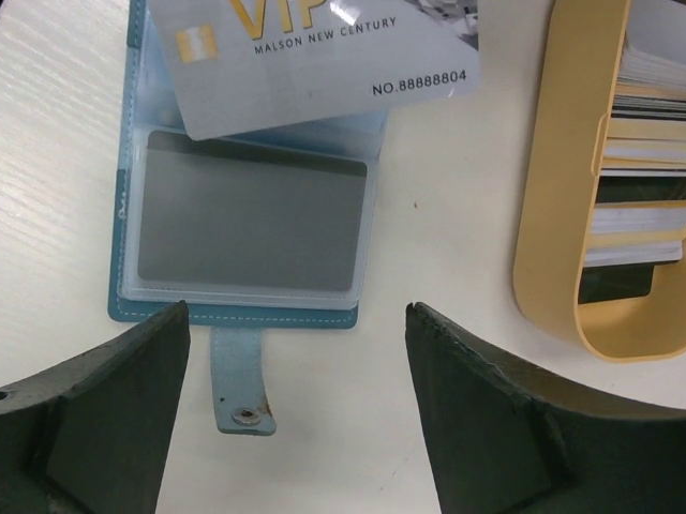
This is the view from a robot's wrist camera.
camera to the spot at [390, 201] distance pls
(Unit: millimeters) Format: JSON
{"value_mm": 211}
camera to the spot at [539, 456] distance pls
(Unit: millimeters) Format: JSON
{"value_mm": 69}
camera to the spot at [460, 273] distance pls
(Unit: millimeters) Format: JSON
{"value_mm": 233}
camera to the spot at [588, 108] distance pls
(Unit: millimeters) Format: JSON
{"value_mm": 197}
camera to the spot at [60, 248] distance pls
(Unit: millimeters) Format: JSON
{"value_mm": 162}
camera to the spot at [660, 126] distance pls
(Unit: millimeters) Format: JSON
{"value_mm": 218}
